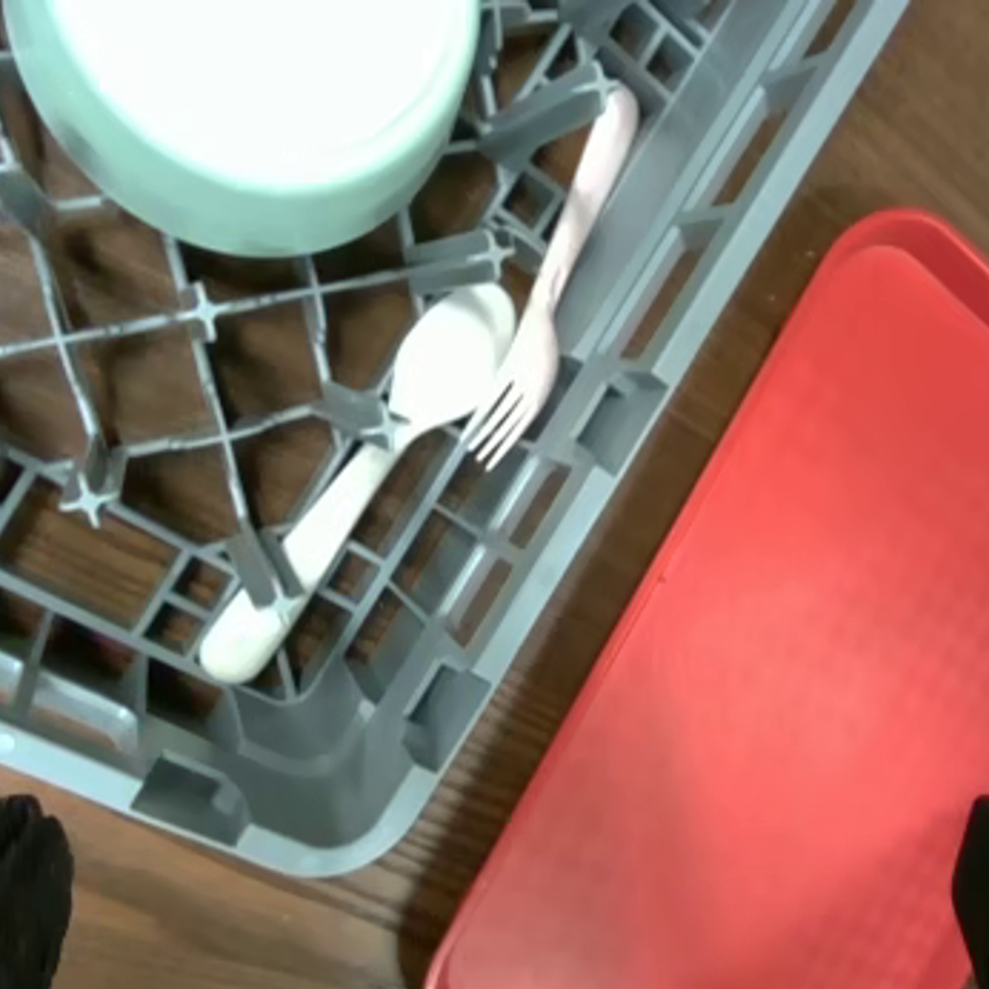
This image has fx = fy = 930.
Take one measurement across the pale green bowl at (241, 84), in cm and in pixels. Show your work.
True size ≈ 9.8 cm
Edge pixels: (50, 130), (450, 130)
Apparent size = 450 - 50 = 400 px
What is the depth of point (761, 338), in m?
0.38
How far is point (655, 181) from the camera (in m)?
0.31
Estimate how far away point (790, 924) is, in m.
0.45
